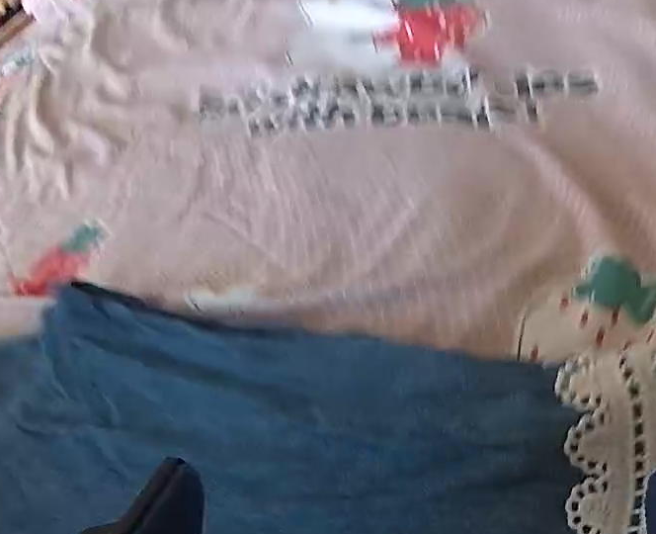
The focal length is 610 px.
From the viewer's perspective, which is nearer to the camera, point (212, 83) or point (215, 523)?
point (215, 523)

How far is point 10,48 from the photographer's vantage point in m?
0.852

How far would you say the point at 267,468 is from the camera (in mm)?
183

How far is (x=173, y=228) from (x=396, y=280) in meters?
0.145

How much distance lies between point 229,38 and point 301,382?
37.7 centimetres

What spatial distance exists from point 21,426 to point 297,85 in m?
0.263

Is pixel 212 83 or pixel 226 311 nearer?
pixel 226 311

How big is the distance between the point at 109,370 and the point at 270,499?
3.84 inches

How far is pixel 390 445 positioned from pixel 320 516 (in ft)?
0.097

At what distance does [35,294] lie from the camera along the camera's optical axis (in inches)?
13.25

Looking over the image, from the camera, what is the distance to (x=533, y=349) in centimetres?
18.8

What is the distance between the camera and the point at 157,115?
43.1 centimetres

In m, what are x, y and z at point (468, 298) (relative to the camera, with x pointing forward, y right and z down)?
(0.214, 0.051, 0.011)

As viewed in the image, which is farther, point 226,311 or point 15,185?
point 15,185

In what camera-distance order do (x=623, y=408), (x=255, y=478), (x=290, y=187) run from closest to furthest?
1. (x=623, y=408)
2. (x=255, y=478)
3. (x=290, y=187)

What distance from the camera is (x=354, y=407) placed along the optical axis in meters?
0.180

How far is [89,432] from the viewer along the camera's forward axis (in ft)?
0.722

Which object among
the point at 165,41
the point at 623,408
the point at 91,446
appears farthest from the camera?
the point at 165,41

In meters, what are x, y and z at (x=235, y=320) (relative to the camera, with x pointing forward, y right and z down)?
(0.238, -0.037, 0.021)

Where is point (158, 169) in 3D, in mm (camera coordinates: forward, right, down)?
(375, -109, -62)

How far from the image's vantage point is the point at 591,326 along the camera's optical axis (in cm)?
18.4

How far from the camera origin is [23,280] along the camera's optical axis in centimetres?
35.5

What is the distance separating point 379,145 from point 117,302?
0.493 feet
